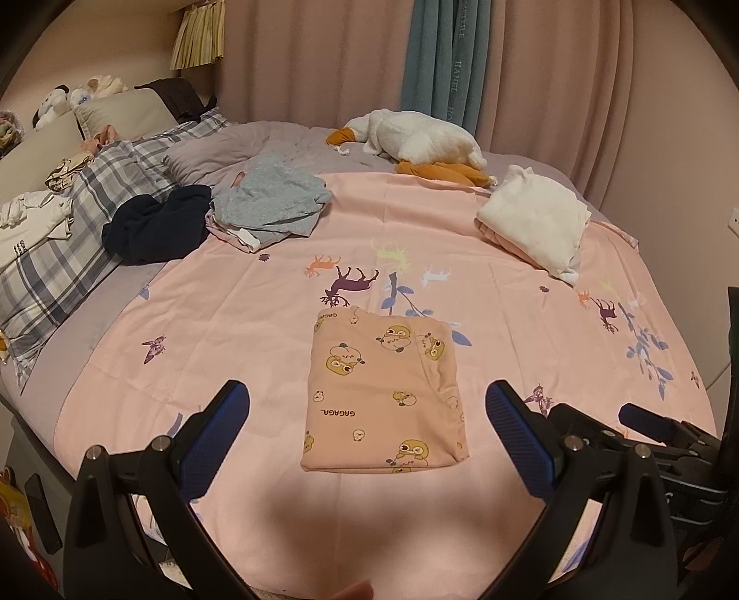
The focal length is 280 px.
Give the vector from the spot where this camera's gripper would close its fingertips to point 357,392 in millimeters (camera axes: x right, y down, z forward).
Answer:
(-14, 63, 168)

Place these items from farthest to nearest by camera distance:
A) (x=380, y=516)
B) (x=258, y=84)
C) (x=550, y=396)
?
(x=258, y=84) → (x=550, y=396) → (x=380, y=516)

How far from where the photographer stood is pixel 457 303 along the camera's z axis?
18.51 inches

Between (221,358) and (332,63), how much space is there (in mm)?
1342

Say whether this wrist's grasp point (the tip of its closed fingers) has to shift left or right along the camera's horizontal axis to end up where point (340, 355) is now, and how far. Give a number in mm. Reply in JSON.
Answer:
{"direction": "left", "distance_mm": 36}

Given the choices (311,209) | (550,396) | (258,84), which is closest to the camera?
(550,396)

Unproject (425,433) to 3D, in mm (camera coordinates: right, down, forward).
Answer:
(58, 139, 274)

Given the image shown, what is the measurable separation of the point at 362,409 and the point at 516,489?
207 millimetres

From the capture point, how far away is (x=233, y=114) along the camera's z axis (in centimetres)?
112.5

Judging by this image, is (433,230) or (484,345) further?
(433,230)

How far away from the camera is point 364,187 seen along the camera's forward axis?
0.656 metres

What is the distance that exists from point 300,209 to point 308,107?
0.924m

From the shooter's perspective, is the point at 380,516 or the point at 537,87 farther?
the point at 537,87

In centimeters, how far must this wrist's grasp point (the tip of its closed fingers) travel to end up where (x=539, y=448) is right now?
8.3

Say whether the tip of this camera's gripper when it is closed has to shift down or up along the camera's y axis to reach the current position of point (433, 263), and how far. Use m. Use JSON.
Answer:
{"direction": "up", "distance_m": 0.112}

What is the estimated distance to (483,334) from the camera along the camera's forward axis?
16.52 inches

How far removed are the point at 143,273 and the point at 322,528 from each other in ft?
1.904

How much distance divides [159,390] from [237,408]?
1.035ft

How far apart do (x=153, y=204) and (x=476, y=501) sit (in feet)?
2.662

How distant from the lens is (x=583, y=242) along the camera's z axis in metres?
0.602

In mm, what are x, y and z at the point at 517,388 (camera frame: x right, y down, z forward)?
(205, 120, 345)

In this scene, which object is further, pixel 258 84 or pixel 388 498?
pixel 258 84

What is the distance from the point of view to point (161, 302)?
0.410 m

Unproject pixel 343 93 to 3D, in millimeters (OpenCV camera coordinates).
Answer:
(-126, -981, 1068)

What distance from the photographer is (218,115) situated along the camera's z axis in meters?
0.932

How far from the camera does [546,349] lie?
401mm

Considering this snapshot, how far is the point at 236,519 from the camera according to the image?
19.8 centimetres
